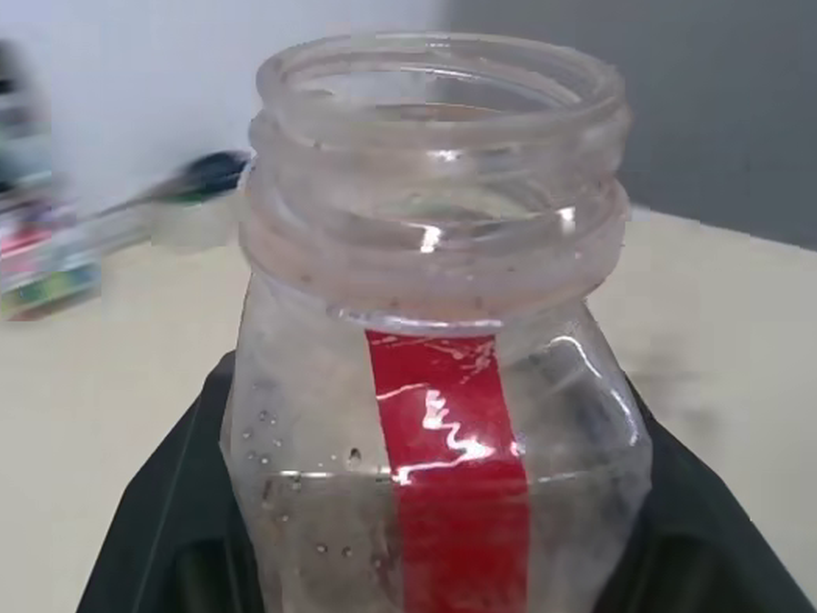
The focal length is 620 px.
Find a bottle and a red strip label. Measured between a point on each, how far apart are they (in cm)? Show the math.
Bottle: at (435, 443), depth ≈ 6.0 cm
Red strip label: at (460, 479), depth ≈ 5.8 cm
Offset in the image plane ≈ 0.4 cm
Depth offset = 6.0 - 5.8 = 0.2 cm
Total distance = √(offset in the image plane² + depth offset²) = √(0.4² + 0.2²) = 0.4 cm
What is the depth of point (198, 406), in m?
0.072
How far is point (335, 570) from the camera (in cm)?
6.2
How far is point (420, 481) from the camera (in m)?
0.058
